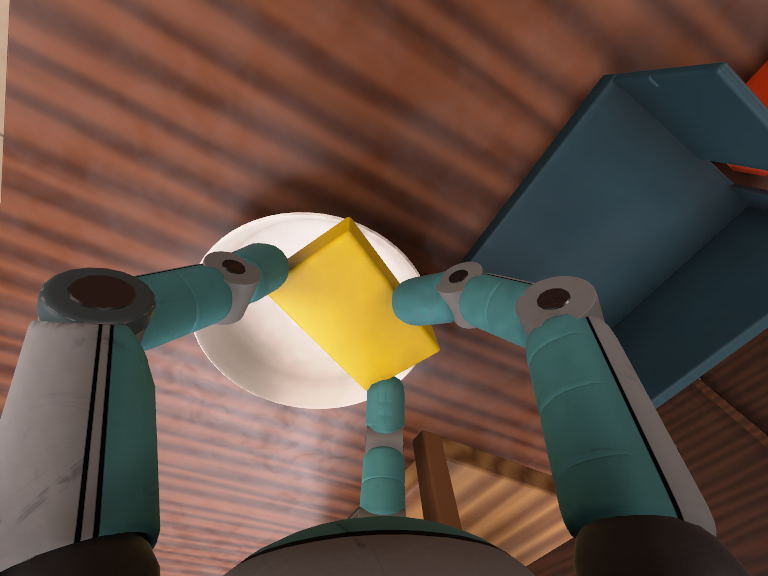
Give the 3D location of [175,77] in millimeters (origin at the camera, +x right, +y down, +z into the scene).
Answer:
(-134, -135, 211)

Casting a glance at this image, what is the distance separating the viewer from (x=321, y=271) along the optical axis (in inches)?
5.84

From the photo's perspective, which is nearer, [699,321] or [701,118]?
[701,118]

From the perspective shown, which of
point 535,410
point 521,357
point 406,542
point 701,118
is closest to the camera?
point 406,542

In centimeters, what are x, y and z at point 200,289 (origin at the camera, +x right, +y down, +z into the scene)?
(-5.7, 0.0, 10.2)

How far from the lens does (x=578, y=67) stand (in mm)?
220

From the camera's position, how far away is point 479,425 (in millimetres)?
399

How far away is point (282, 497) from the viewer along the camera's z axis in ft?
1.487

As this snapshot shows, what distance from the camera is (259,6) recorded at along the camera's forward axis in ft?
0.643

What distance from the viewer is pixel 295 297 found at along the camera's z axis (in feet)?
0.504

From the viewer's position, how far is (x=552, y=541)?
0.234 metres

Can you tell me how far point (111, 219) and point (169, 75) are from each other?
11.9 centimetres

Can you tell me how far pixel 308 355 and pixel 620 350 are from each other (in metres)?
0.271

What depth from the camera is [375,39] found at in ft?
0.679

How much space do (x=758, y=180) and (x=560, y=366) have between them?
1.114ft

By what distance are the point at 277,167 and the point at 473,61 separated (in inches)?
5.98

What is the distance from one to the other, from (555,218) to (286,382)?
0.267 metres

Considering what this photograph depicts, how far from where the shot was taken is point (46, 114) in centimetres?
21.7

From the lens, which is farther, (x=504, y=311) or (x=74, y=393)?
(x=504, y=311)

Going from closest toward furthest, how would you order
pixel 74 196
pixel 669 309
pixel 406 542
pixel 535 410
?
pixel 406 542 < pixel 74 196 < pixel 669 309 < pixel 535 410

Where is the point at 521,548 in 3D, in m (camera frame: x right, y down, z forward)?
(0.099, 0.188, 0.237)

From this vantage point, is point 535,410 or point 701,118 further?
point 535,410

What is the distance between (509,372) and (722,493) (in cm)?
142.7
